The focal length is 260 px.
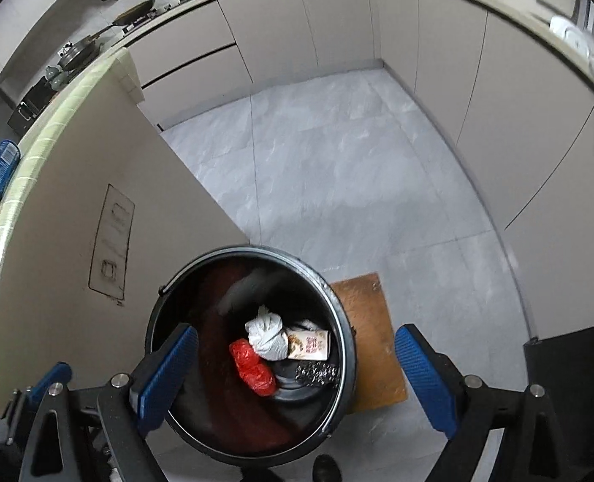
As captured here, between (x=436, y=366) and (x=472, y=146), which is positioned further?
(x=472, y=146)

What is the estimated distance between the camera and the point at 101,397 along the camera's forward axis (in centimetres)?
5.1

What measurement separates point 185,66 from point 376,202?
138.6 centimetres

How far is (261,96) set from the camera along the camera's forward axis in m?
1.523

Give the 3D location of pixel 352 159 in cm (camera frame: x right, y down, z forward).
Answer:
(25.6, -38.0, 114.3)

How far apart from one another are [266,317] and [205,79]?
1.595 m

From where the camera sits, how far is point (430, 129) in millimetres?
1132

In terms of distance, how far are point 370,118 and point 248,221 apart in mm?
843

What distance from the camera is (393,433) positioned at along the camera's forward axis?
2.132 feet

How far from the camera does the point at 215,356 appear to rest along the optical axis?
371 mm

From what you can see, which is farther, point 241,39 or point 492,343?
point 241,39

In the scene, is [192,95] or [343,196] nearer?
[343,196]

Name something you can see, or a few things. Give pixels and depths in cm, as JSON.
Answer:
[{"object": "beige island panel", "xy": [81, 199], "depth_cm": 28.1}]

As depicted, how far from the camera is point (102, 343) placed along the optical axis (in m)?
0.264

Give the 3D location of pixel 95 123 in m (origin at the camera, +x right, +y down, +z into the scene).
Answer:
(-0.339, -0.206, 0.306)

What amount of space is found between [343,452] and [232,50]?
2029 mm

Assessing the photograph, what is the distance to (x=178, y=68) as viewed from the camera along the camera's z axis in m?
1.222

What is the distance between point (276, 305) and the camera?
0.425 meters
